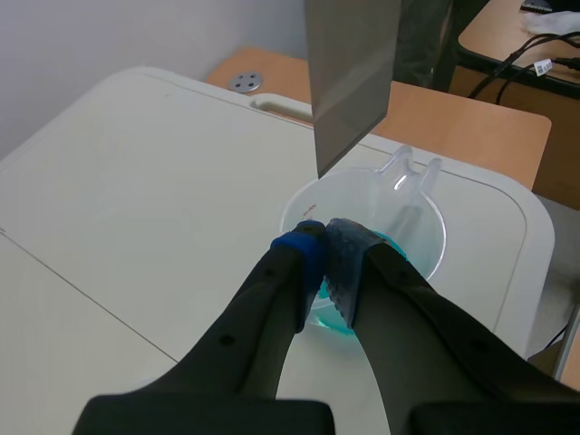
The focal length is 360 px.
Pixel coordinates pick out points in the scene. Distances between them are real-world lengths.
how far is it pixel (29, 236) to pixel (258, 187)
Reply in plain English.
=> The distance is about 23.2 cm.
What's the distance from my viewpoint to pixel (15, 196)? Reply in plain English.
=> 38.3 cm or so.
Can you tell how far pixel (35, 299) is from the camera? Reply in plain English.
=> I'd say 30.8 cm.
